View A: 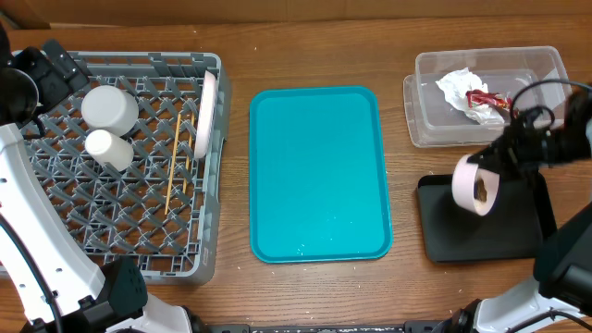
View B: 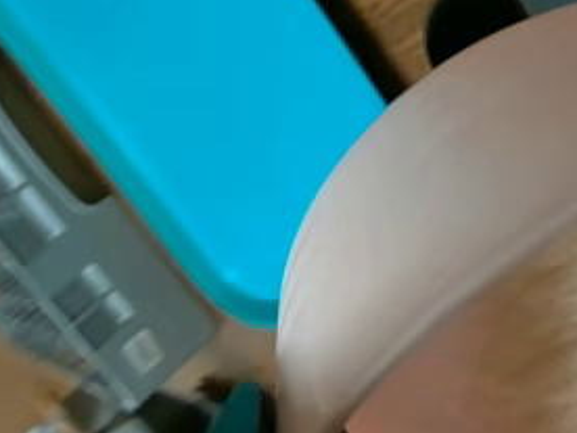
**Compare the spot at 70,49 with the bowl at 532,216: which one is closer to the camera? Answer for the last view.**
the bowl at 532,216

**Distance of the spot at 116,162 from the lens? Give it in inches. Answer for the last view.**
20.5in

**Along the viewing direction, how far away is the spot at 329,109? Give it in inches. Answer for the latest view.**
12.6in

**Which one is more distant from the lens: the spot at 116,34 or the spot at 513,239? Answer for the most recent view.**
the spot at 116,34

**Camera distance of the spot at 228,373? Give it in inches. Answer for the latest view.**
27.1in

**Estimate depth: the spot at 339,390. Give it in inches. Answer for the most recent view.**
2.9in

